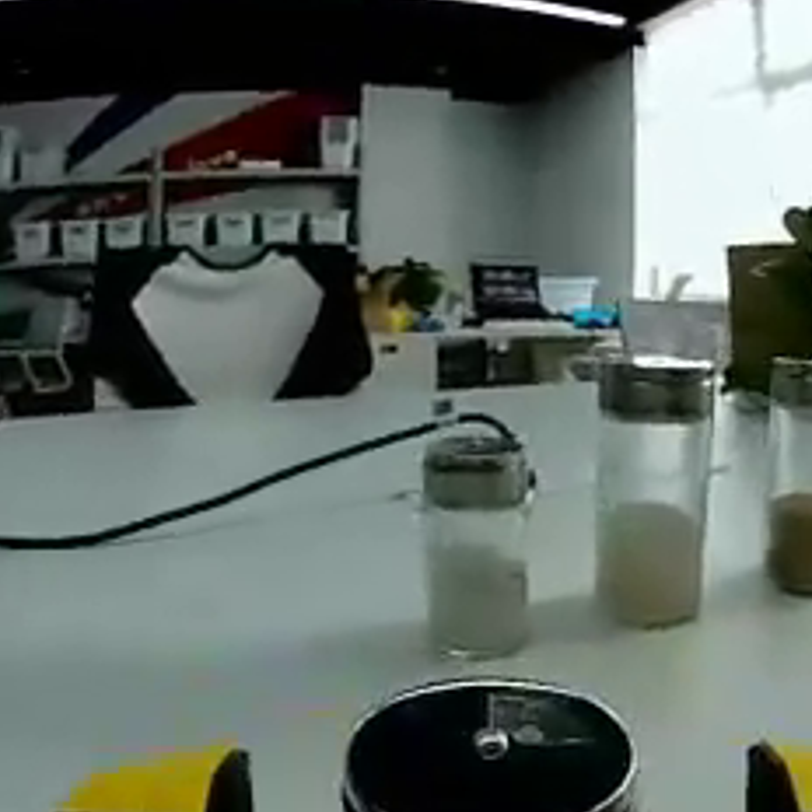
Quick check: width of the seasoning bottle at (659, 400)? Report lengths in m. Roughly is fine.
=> Approximately 0.05 m.
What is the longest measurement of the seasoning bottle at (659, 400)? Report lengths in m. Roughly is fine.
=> Approximately 0.12 m.
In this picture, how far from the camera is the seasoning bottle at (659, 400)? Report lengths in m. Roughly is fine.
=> Approximately 0.31 m.
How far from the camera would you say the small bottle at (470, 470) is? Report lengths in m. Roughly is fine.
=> Approximately 0.29 m.
